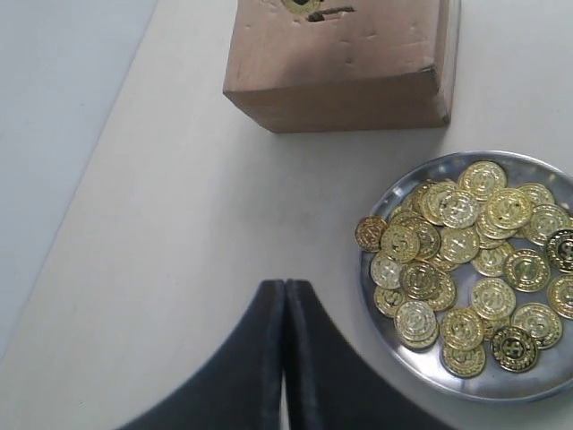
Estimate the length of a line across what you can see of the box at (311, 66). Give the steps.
True size ≈ 20.5 cm
Edges: (227, 66), (454, 66)
Size in pixels = 454 − 227 = 227 px
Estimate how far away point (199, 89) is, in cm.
58.7
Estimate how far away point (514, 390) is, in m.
0.33
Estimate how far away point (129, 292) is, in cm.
55.4
